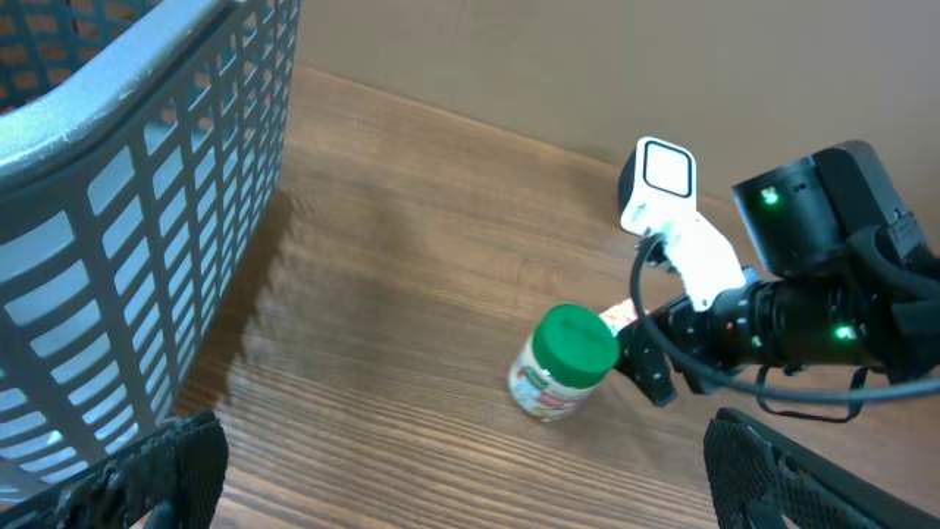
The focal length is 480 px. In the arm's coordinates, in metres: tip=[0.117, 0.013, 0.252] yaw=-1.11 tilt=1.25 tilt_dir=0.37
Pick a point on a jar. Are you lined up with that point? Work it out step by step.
Jar: at (566, 360)
Going straight down, the gripper lands: below the picture
Error right in the picture ≈ 0.126 m
Error up in the picture ≈ 0.157 m
Picture right, in the arm's axes = (cos(yaw), sin(yaw)) = (cos(-1.11), sin(-1.11)) = (0.445, -0.896)
Picture up, in the arm's axes = (-sin(yaw), cos(yaw)) = (0.896, 0.445)
Move = error right × picture right + error up × picture up = 0.126 × (0.445, -0.896) + 0.157 × (0.896, 0.445) = (0.197, -0.043) m
Goal = tip + move = (0.117, 0.013) + (0.197, -0.043) = (0.314, -0.030) m
Distance to move = √(0.197² + (-0.043)²) = 0.202 m
Lined up (within 0.02 m)? 0.202 ≥ 0.02, so no
